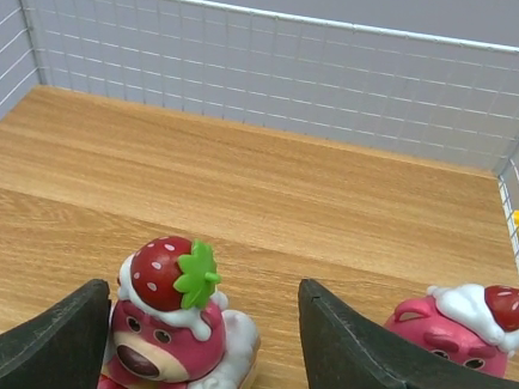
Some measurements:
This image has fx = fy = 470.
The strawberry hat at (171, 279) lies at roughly 12.6 cm from the camera.
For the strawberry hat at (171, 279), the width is 2.8 cm.
